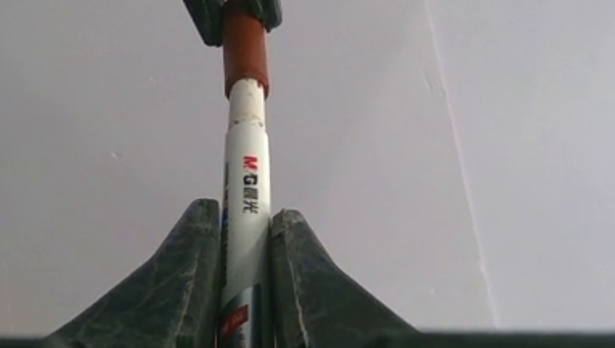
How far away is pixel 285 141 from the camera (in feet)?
2.33

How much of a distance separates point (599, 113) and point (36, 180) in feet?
1.92

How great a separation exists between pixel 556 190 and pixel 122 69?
46.1cm

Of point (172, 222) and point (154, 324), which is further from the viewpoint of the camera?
point (172, 222)

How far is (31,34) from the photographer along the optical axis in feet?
2.31

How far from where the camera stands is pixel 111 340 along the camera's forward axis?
0.08m

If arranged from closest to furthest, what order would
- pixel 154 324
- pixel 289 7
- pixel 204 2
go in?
pixel 154 324
pixel 204 2
pixel 289 7

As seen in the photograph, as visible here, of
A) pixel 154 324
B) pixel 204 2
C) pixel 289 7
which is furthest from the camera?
pixel 289 7

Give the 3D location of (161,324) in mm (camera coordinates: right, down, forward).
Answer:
(-17, 18, 82)

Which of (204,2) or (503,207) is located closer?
(204,2)

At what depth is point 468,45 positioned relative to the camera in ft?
2.34

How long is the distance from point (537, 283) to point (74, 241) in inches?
18.77

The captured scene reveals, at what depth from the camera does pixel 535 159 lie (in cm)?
72.3

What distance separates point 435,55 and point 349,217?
18.7 cm

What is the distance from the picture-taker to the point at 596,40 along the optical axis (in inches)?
28.31

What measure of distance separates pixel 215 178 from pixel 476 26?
309 mm

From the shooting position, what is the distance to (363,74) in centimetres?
71.1

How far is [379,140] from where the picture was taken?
71.5 centimetres

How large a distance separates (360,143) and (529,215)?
0.611 ft

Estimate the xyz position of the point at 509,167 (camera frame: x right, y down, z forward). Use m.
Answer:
(0.204, -0.008, 0.722)

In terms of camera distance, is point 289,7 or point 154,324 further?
point 289,7

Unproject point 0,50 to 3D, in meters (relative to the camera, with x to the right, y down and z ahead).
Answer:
(-0.322, -0.130, 0.701)

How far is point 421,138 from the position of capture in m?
0.72
